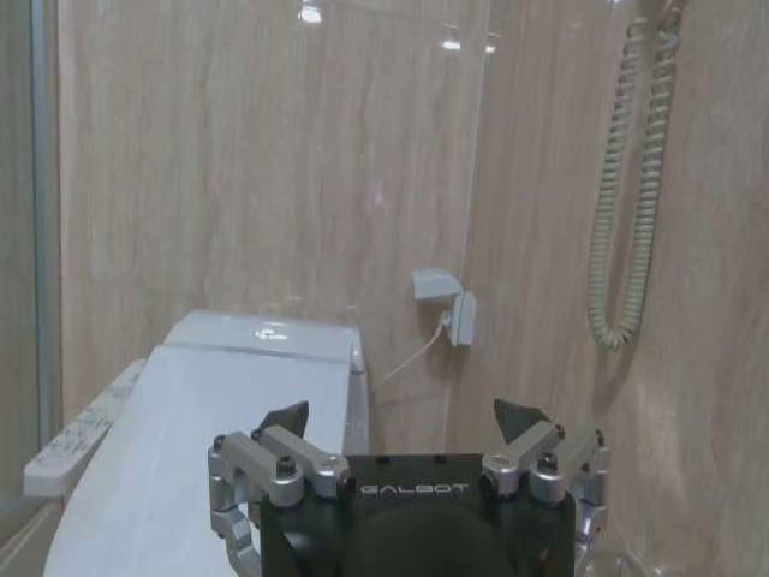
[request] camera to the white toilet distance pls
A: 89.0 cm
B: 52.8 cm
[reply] B: 52.8 cm
